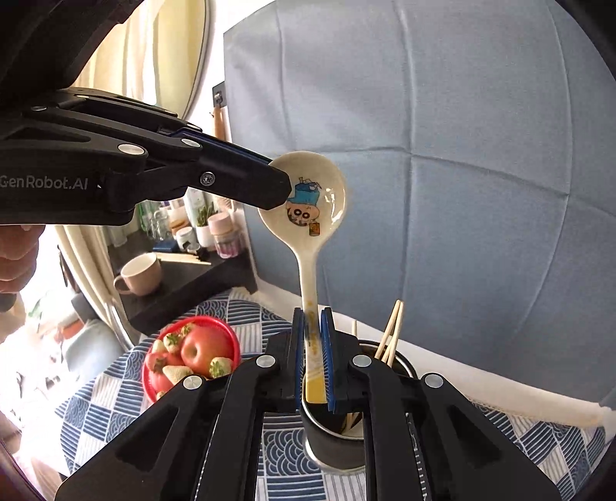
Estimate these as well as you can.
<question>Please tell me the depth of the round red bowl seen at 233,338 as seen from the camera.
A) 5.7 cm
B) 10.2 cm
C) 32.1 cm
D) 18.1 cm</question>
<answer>C)</answer>
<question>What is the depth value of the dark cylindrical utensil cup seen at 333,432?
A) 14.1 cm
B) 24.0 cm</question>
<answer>A)</answer>
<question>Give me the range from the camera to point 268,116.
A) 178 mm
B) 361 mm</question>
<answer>B)</answer>
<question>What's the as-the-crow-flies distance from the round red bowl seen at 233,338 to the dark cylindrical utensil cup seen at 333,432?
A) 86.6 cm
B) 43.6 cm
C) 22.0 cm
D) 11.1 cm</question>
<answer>C)</answer>
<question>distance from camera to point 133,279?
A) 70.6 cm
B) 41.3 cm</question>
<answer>B)</answer>
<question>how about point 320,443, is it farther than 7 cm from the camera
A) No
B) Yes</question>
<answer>B)</answer>
